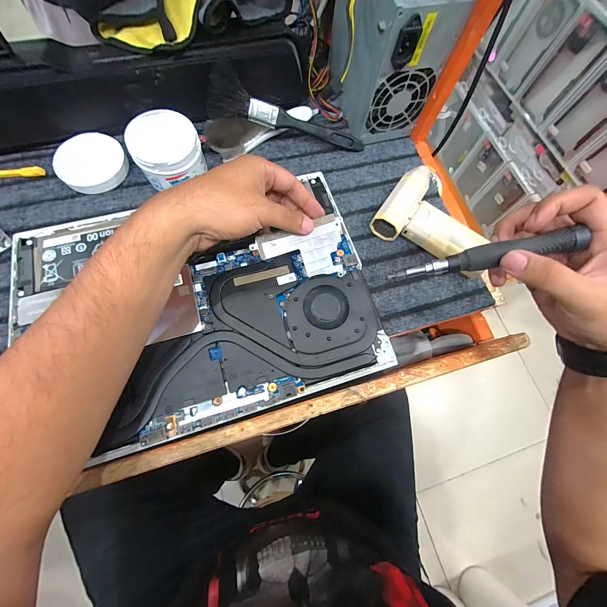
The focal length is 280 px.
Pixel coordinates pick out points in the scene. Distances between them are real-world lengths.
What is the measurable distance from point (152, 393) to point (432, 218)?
35.6cm

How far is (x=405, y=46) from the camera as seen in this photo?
281mm

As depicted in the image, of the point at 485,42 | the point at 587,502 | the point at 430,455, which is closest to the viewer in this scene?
the point at 587,502

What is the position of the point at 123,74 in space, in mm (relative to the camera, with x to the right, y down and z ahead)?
(-201, -255, 310)

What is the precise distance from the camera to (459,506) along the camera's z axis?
947 millimetres

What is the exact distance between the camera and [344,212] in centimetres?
35.8

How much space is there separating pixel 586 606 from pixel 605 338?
0.716ft

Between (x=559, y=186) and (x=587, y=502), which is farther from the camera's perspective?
(x=559, y=186)

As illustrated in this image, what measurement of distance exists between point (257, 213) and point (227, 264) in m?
0.098

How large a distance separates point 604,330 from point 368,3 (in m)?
0.372

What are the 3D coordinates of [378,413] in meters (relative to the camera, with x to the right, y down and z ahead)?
(0.149, 0.219, 0.556)

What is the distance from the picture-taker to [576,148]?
1.981 ft

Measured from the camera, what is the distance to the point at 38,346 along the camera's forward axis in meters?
0.168

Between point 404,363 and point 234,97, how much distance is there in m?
0.397

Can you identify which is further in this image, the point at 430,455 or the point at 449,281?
the point at 430,455

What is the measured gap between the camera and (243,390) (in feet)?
0.879

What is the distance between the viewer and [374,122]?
1.193 ft

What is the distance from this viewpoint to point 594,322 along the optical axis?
0.668 ft

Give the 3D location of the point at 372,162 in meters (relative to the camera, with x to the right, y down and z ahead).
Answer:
(0.095, -0.196, 0.385)

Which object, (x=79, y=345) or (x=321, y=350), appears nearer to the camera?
(x=79, y=345)

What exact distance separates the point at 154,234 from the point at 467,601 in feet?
4.263

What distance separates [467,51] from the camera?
0.296 meters

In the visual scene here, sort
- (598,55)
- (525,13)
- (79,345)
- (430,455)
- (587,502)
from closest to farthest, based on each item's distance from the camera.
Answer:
(79,345)
(587,502)
(598,55)
(525,13)
(430,455)
